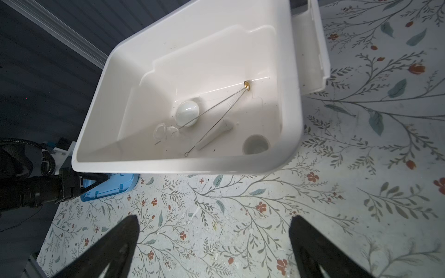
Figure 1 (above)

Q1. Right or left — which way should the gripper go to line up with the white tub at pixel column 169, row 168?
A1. left

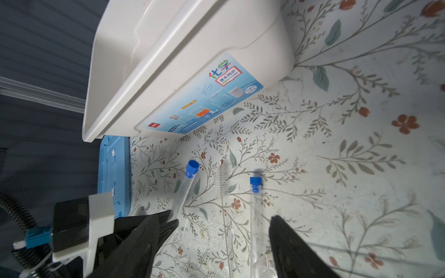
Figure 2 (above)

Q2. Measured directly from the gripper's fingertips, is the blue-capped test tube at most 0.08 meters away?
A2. No.

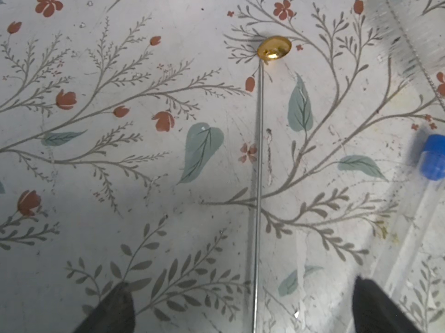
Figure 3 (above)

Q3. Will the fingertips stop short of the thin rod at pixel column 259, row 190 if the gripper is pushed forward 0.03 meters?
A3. Yes.

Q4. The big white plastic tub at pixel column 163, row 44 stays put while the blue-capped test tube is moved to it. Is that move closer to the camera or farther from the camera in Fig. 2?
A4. closer

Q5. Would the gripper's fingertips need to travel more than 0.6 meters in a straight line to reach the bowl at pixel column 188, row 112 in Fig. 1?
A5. No.

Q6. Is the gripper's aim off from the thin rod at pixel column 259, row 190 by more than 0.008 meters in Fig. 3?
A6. Yes.

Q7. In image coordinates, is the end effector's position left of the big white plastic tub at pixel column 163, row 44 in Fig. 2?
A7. No.

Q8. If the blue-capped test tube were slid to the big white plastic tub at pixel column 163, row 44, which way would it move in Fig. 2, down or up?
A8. up

